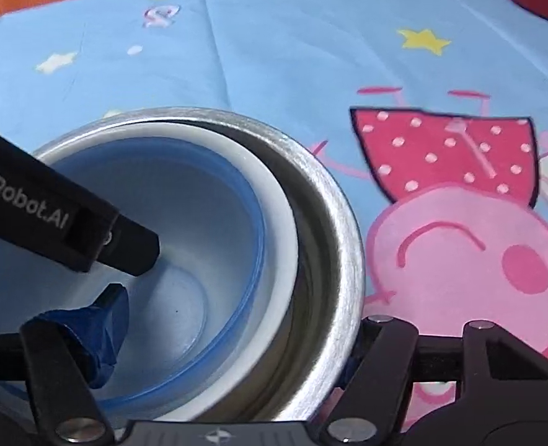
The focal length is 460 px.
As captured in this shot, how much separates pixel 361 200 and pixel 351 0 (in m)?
0.287

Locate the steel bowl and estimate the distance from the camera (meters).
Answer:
(333, 239), 0.124 meters

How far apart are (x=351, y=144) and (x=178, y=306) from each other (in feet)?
0.503

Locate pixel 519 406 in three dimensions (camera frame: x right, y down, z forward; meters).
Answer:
(0.039, 0.029, 0.061)

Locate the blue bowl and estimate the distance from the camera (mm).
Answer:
(196, 227), 155 mm

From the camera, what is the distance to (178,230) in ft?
0.517

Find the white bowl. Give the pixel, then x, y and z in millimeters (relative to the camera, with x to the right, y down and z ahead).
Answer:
(277, 214), at (1, -2, 124)

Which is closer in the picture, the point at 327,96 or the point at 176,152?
the point at 176,152

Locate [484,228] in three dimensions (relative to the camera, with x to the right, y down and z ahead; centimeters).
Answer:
(10.6, 0.4, 21.7)

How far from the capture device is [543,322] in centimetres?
17.8

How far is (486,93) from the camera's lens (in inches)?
11.86

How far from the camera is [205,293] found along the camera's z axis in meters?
0.153

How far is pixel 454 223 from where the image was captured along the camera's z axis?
22.0cm

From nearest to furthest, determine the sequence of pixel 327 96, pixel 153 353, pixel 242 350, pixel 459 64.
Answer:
pixel 242 350 → pixel 153 353 → pixel 327 96 → pixel 459 64

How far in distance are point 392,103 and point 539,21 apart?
27.6 centimetres

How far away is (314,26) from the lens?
37.7cm

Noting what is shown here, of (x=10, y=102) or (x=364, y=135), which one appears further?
(x=10, y=102)

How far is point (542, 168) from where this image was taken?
0.246 metres

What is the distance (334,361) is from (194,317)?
62 mm

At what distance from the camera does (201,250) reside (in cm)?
15.6
